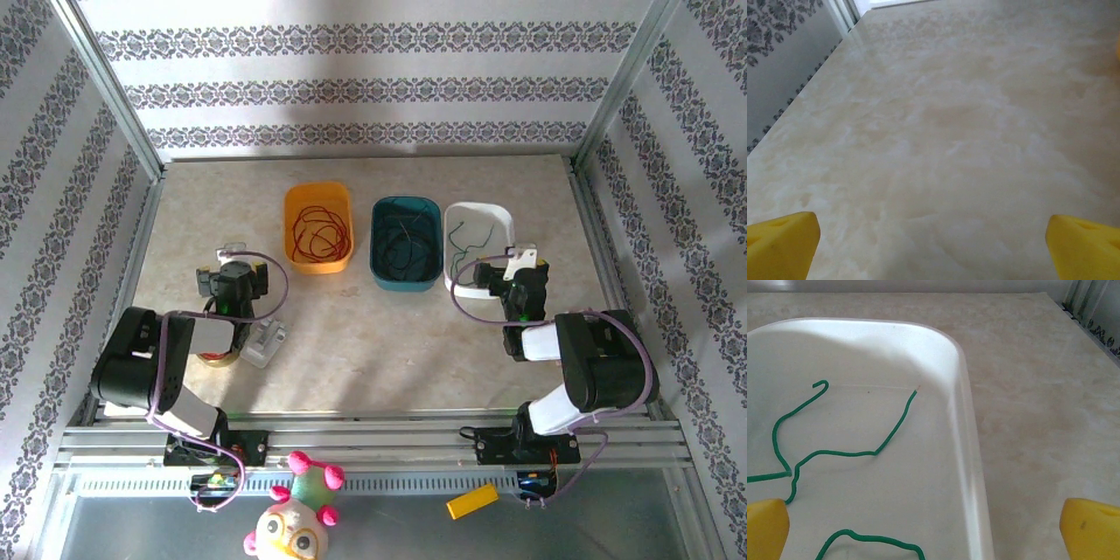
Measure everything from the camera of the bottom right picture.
Check the distance from my fingertips to the white bin at (x=970, y=447). Give it in metres.
0.053

